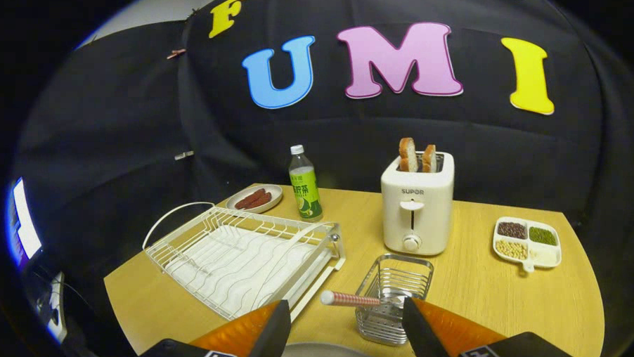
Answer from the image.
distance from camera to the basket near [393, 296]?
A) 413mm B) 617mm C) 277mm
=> C
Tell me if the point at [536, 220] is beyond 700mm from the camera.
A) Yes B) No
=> B
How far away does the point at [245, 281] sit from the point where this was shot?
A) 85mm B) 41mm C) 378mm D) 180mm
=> C
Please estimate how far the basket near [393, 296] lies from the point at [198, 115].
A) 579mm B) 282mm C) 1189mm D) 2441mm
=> C
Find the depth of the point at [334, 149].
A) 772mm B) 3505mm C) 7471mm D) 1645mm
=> A
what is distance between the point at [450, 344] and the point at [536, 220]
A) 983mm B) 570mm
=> B
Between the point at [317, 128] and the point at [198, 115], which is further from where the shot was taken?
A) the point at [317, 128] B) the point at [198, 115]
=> B
